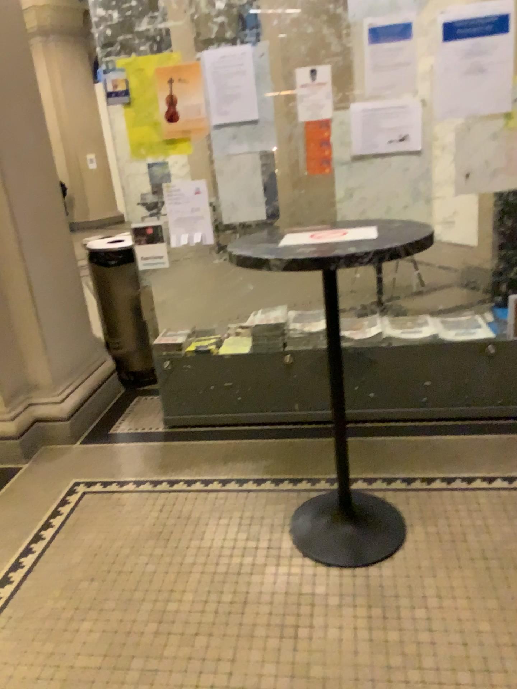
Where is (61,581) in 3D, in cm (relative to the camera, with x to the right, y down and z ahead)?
(-70, 87, 203)

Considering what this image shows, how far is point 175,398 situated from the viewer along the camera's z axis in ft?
10.0

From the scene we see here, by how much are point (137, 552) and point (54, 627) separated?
39 cm

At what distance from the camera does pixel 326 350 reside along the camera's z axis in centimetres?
229

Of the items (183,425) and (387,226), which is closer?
(387,226)

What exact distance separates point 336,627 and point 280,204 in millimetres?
1773

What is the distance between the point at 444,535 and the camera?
2057mm

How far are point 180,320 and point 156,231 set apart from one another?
0.46 metres

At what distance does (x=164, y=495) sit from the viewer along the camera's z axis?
8.18 ft

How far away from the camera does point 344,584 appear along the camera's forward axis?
1.88m

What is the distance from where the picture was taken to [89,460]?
9.35 ft

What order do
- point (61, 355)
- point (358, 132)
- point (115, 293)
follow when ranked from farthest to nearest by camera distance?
point (115, 293), point (61, 355), point (358, 132)

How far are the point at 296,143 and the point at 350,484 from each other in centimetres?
152

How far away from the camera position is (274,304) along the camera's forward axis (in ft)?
9.31

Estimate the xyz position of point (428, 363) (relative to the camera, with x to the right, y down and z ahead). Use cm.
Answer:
(85, 13, 281)

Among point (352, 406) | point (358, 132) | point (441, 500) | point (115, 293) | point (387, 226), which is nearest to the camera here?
point (387, 226)

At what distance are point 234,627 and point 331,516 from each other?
0.61 metres

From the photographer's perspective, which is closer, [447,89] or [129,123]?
[447,89]

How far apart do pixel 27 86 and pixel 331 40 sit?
160 centimetres

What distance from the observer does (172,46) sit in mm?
2459

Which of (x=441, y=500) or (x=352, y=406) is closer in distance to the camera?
(x=441, y=500)

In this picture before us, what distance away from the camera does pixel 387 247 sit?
5.35 ft

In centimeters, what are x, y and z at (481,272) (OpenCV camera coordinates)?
(103, -30, 259)
